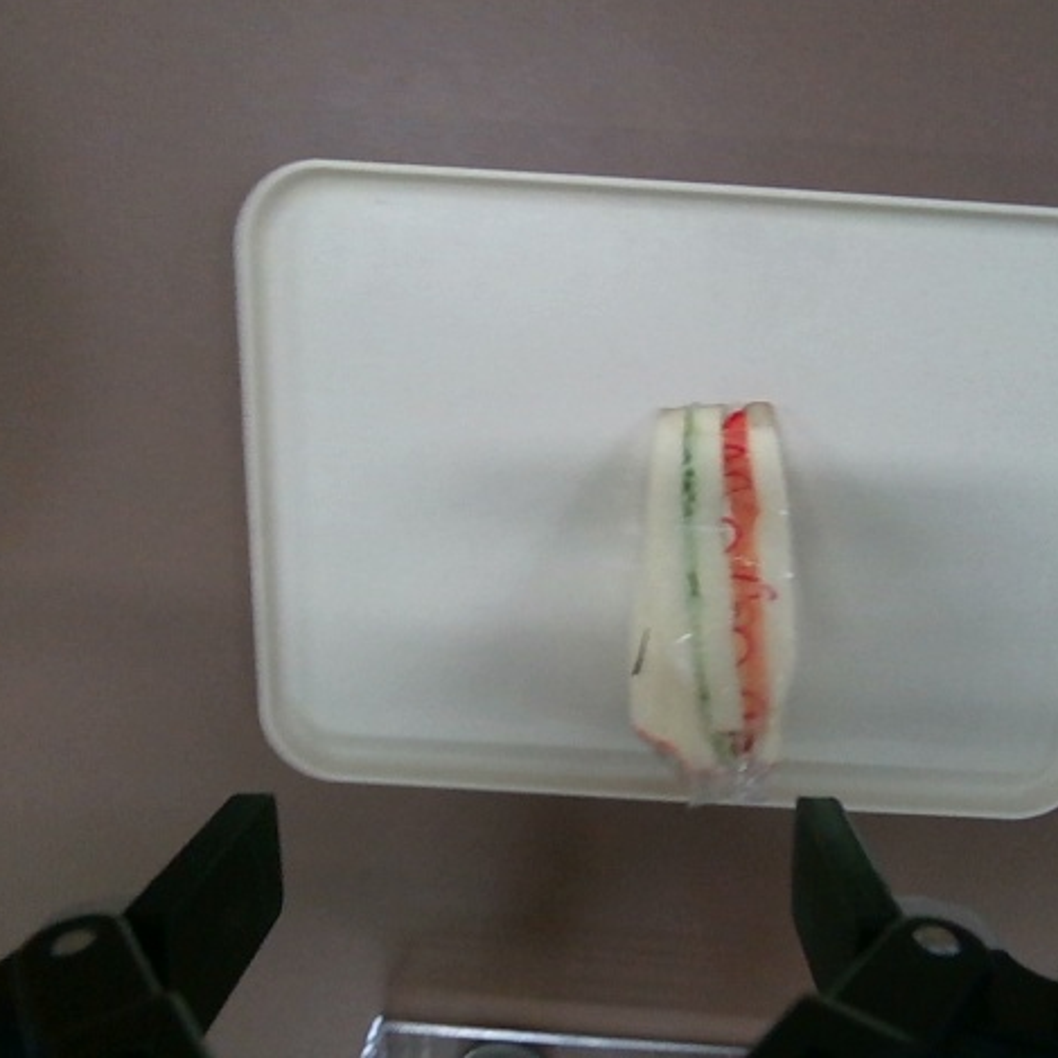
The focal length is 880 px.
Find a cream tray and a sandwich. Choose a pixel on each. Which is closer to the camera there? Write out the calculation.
Cream tray: pixel (443, 407), depth ≈ 36.3 cm
Sandwich: pixel (713, 616), depth ≈ 30.7 cm
Compare the depths: 30.7 < 36.3
Answer: sandwich
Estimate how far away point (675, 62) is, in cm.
32.8
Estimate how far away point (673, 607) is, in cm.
31.7
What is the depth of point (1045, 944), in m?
0.43
